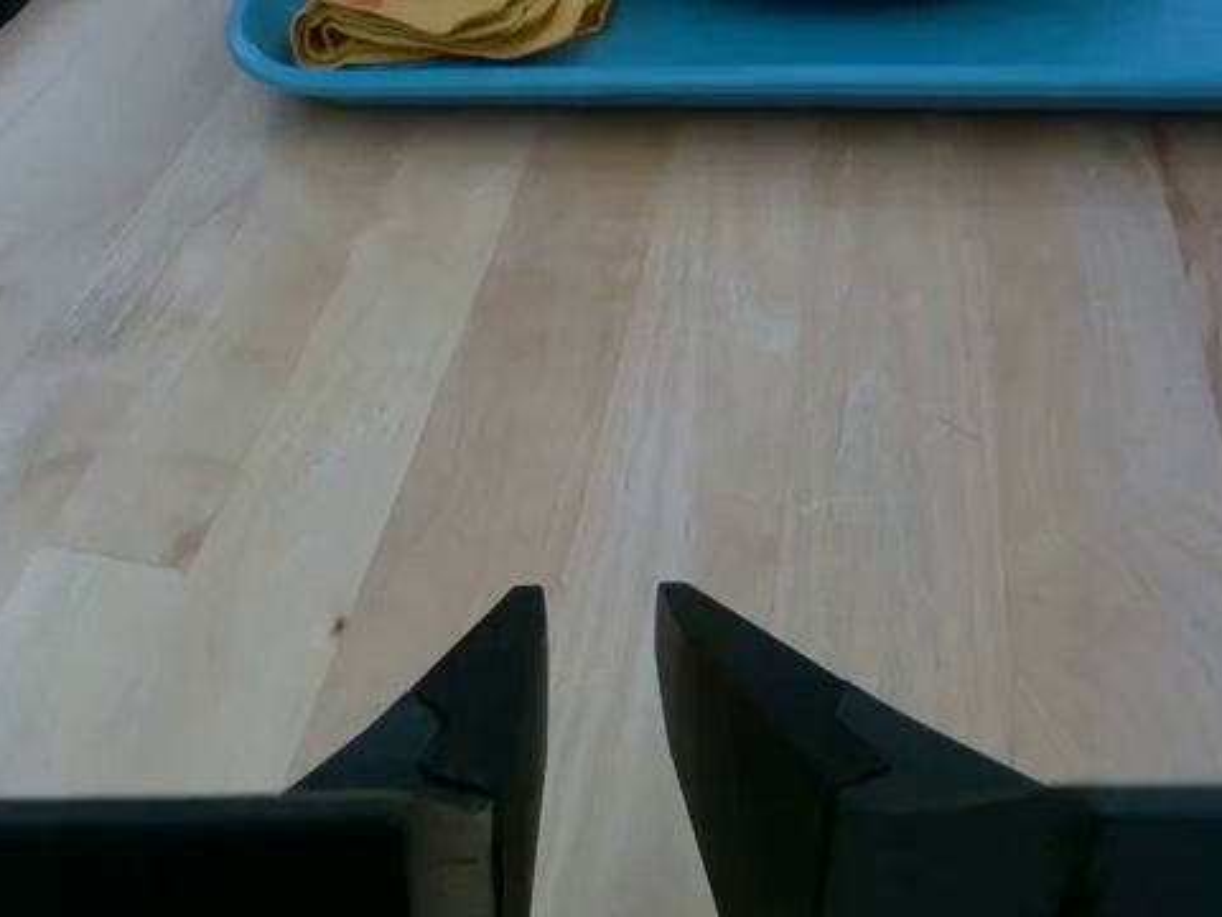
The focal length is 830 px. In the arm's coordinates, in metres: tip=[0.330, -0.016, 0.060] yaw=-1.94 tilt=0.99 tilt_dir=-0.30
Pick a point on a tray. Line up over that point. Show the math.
Tray: pixel (1060, 75)
Where the gripper would land: (603, 772)
Offset right in the image ≈ 0.142 m
Offset up in the image ≈ 0.179 m
Image right, in the arm's axes = (cos(yaw), sin(yaw)) = (cos(-1.94), sin(-1.94)) = (-0.361, -0.933)
Image up, in the arm's axes = (-sin(yaw), cos(yaw)) = (0.933, -0.361)
Move = offset right × image right + offset up × image up = 0.142 × (-0.361, -0.933) + 0.179 × (0.933, -0.361) = (0.116, -0.197) m
New position = tip + move = (0.330, -0.016) + (0.116, -0.197) = (0.446, -0.213) m
Distance to move = √(0.116² + (-0.197)²) = 0.229 m
Lined up before the move (within 0.02 m)? 0.229 ≥ 0.02, so no
